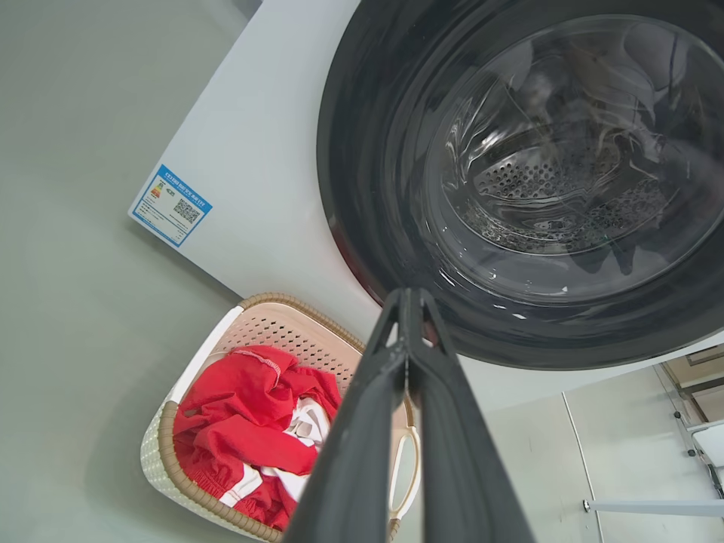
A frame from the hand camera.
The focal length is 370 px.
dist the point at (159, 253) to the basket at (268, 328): 20 centimeters.
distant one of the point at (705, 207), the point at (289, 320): The point at (289, 320).
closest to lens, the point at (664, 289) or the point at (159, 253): The point at (664, 289).
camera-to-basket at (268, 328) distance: 48 centimeters.
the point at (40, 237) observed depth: 46 centimeters.
